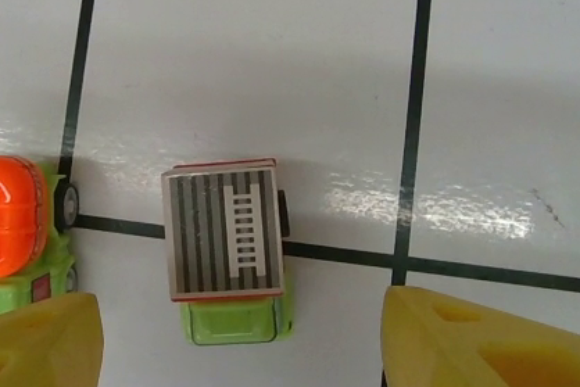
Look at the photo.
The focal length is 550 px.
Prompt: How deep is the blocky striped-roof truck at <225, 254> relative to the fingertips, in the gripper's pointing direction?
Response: about 0.028 meters

